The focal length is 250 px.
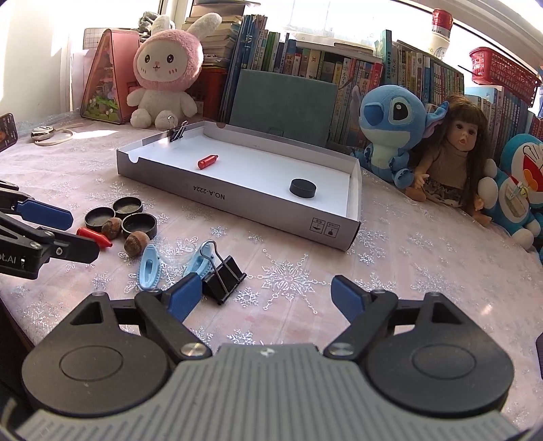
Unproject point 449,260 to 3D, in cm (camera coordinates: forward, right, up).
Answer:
(25.7, 23.0, -5.6)

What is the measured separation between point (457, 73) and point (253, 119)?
0.527 meters

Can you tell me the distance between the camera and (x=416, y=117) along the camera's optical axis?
1.184 ft

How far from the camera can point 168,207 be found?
0.253 m

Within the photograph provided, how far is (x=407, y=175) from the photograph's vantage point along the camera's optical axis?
1.266 feet

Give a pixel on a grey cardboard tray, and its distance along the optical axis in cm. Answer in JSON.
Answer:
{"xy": [238, 200], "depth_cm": 24.9}

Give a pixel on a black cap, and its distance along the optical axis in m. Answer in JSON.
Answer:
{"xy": [303, 188], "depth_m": 0.314}

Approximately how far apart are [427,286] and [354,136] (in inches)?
17.25

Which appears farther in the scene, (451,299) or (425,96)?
(425,96)

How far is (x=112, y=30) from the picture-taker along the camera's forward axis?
15.44 inches

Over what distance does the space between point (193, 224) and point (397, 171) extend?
37.0cm

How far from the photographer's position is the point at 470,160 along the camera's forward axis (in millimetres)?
379

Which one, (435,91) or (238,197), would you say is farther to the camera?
(435,91)

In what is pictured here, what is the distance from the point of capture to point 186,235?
0.222 meters

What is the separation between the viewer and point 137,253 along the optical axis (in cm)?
18.3

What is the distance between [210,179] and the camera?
247 millimetres

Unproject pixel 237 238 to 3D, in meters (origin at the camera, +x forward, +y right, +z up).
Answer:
(0.231, -0.028, -0.021)

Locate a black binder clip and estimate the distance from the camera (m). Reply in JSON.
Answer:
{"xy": [224, 278], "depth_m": 0.175}

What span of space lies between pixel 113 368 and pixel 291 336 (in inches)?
5.12

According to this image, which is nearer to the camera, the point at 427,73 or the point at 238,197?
the point at 238,197
